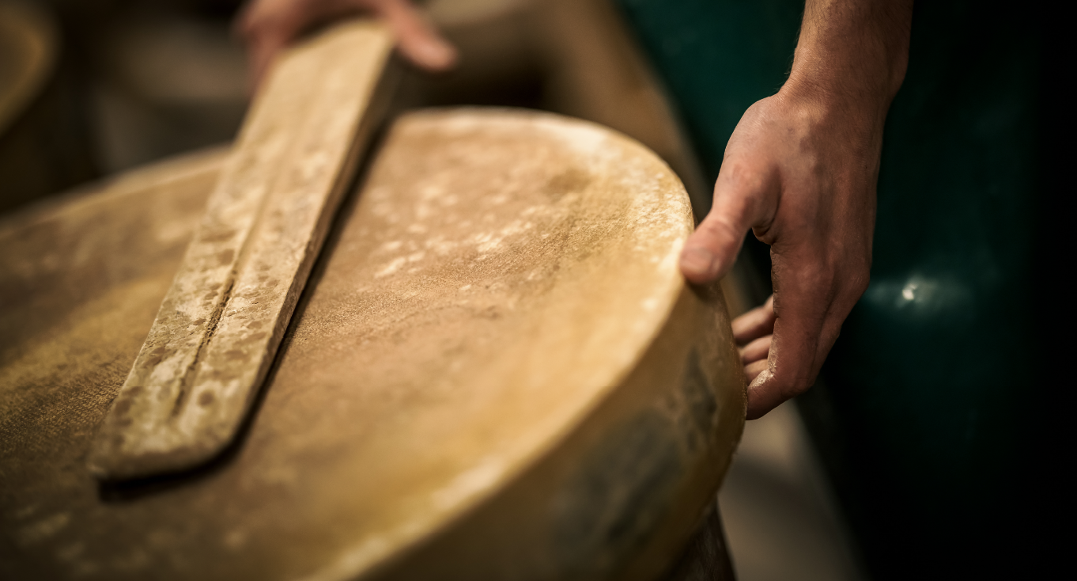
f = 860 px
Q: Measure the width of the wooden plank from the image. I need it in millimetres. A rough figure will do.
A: ~62 mm
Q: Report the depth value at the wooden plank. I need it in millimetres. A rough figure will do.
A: ~465 mm
